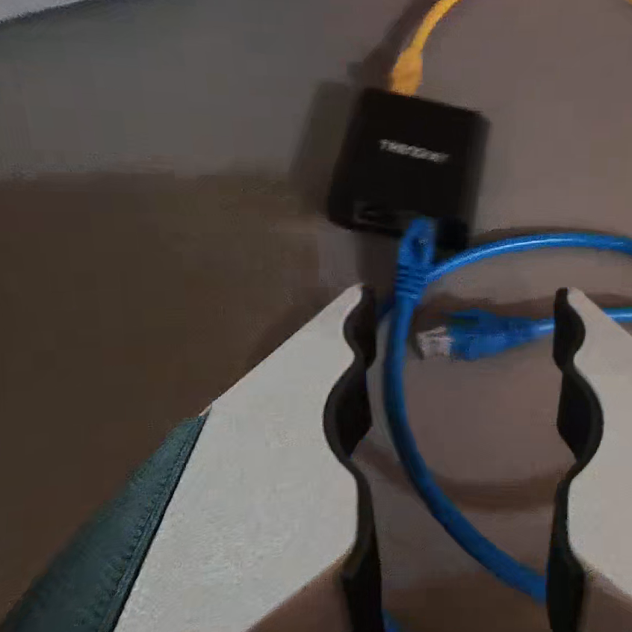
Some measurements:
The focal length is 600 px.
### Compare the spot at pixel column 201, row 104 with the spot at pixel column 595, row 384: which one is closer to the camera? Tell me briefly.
The spot at pixel column 595, row 384.

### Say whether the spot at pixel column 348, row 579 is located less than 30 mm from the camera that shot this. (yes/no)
No.

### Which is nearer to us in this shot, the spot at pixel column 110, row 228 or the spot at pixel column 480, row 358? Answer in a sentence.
Pretty sure it's the spot at pixel column 480, row 358.

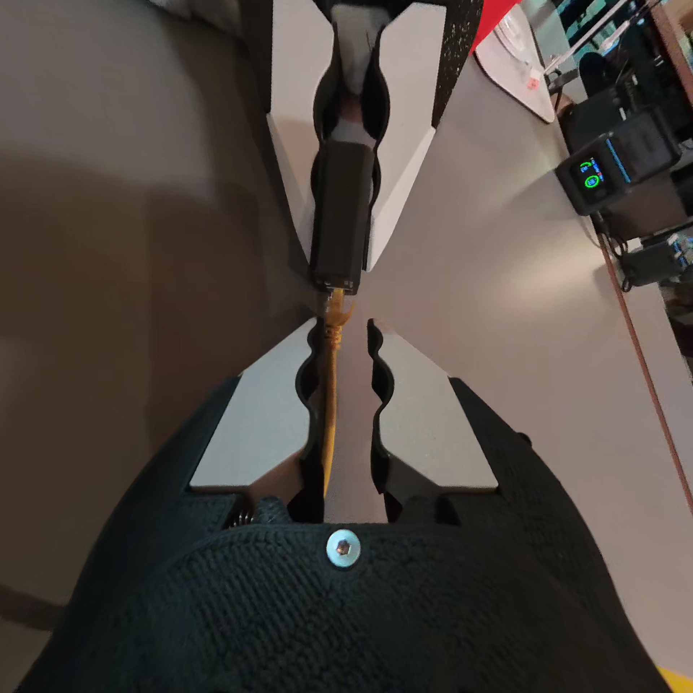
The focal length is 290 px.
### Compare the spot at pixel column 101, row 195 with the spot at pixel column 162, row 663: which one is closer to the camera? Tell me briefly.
The spot at pixel column 162, row 663.

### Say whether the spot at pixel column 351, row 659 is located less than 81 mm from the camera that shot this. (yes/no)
Yes.

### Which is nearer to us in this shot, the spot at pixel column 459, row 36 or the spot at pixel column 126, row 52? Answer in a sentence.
Pretty sure it's the spot at pixel column 459, row 36.

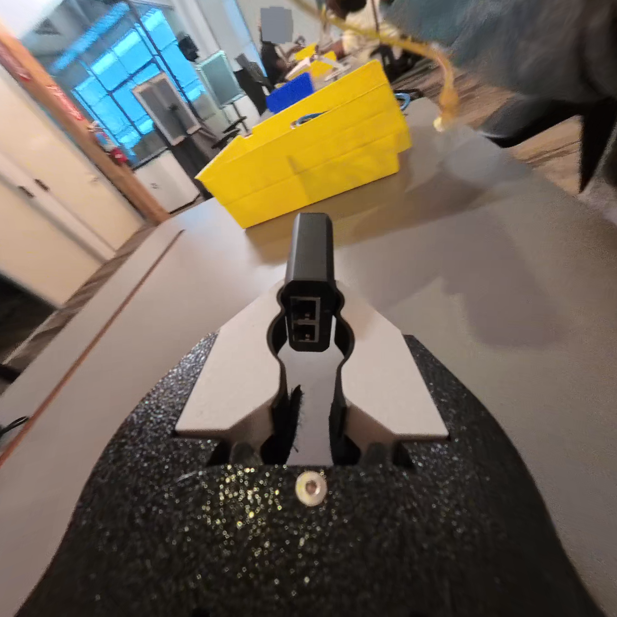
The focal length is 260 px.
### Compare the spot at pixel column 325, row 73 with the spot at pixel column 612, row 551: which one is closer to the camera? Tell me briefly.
The spot at pixel column 612, row 551.

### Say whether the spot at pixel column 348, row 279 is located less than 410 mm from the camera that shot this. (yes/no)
Yes.

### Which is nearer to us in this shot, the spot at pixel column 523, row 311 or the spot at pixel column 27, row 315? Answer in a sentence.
Pretty sure it's the spot at pixel column 523, row 311.

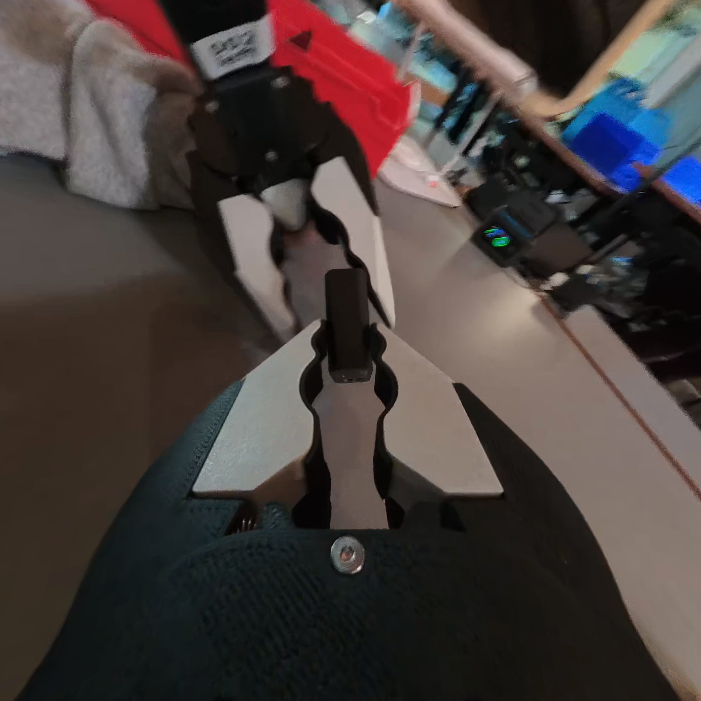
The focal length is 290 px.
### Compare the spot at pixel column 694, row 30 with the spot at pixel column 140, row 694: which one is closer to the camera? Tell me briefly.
The spot at pixel column 140, row 694.

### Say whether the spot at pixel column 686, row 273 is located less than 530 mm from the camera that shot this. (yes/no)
No.

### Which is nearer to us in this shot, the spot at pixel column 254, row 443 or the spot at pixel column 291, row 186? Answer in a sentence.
Pretty sure it's the spot at pixel column 254, row 443.

